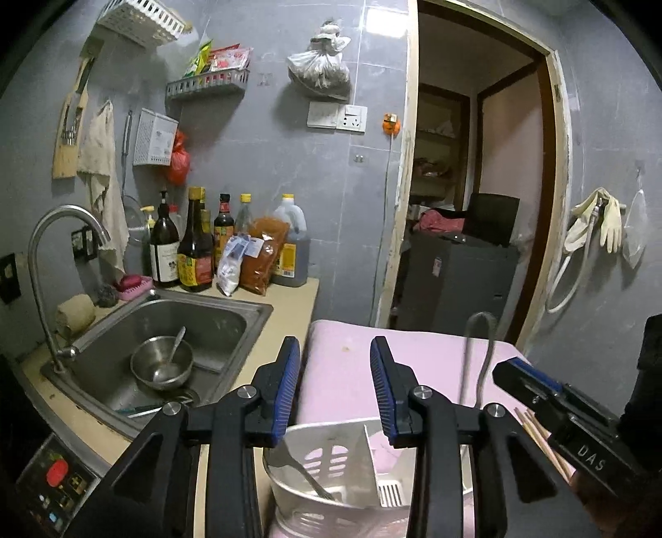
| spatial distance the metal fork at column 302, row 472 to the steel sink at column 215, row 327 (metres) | 0.47 |
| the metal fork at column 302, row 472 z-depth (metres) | 0.16 |
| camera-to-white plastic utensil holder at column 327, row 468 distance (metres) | 0.17 |
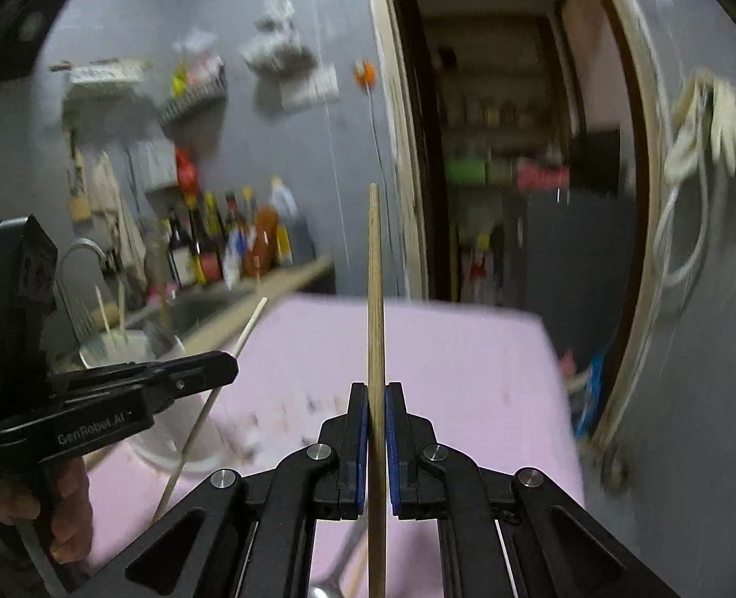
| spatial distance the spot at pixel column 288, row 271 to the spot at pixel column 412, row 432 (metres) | 0.78 |
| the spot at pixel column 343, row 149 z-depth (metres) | 0.74 |
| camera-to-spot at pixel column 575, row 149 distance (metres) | 1.13 |
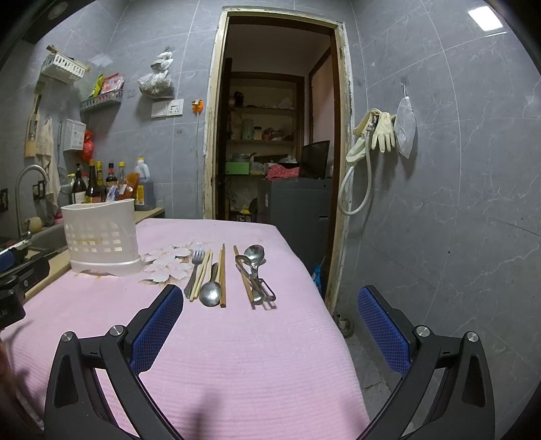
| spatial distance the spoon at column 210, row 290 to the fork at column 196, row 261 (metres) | 0.13 |
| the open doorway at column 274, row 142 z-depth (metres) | 2.17 |
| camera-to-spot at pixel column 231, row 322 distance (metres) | 0.23 |
